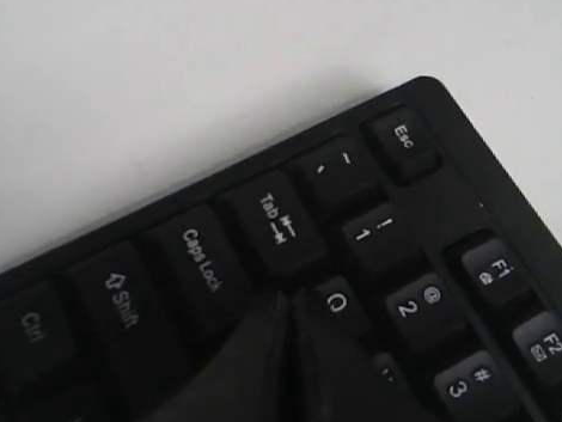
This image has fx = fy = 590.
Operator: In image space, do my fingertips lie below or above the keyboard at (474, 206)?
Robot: below
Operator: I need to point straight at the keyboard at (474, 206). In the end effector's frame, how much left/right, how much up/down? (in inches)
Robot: 1.8 in to the right, then 0.9 in up
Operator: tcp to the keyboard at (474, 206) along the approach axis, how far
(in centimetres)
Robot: 3.1 cm
